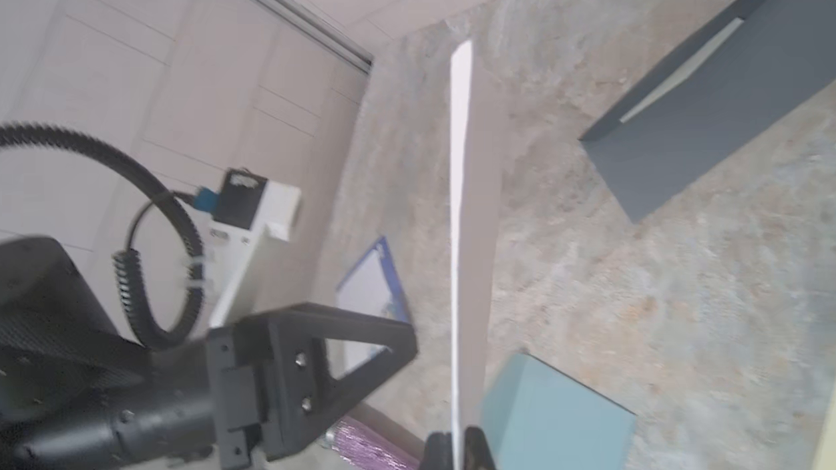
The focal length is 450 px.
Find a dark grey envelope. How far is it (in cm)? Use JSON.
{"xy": [803, 36], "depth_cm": 36.9}
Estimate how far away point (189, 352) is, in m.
0.258
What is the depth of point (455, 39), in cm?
70.4
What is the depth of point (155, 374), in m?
0.250
